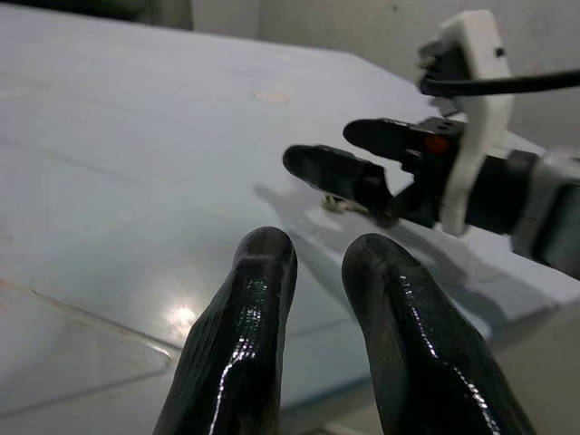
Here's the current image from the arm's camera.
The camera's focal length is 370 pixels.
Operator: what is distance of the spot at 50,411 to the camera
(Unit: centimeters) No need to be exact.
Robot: 14 centimeters
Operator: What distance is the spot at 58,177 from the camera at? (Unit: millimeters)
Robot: 259 millimeters
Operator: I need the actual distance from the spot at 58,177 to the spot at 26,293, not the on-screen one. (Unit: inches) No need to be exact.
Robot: 4 inches
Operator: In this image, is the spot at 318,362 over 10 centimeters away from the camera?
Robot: yes
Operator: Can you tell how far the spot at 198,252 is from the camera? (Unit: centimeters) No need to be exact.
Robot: 22 centimeters
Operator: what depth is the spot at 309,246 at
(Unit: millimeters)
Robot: 248 millimeters
